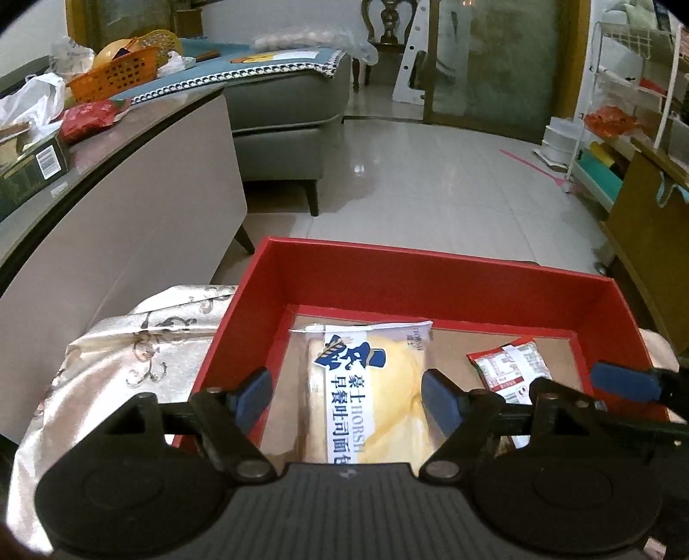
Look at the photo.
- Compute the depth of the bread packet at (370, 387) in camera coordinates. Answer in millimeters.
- Approximately 194 mm.
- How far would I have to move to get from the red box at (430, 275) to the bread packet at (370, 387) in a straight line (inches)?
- Approximately 3.5 in.
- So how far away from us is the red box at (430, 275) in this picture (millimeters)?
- Approximately 223 mm.
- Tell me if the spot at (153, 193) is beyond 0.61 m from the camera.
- No.
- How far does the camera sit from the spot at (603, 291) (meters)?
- Approximately 0.205 m.
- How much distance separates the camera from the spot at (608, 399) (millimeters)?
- Approximately 180 mm.
